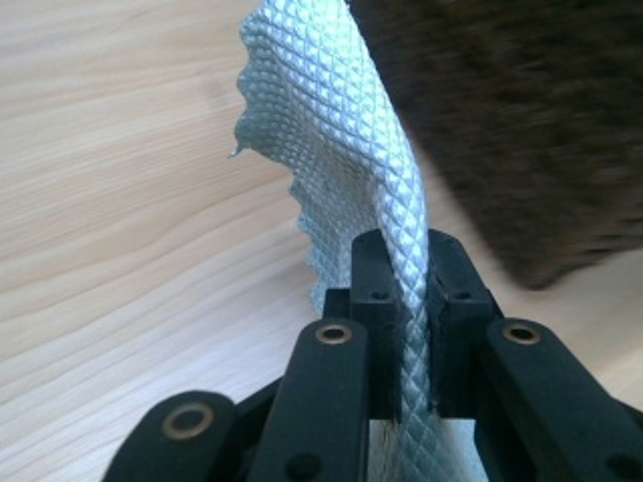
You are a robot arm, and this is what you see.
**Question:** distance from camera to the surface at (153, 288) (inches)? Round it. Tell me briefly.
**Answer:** 7 inches.

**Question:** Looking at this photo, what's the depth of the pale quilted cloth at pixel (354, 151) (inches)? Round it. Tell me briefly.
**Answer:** Somewhere near 4 inches.

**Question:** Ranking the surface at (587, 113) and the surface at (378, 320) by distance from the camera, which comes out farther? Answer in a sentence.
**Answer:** I think the surface at (587, 113).

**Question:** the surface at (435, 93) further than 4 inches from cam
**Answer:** yes

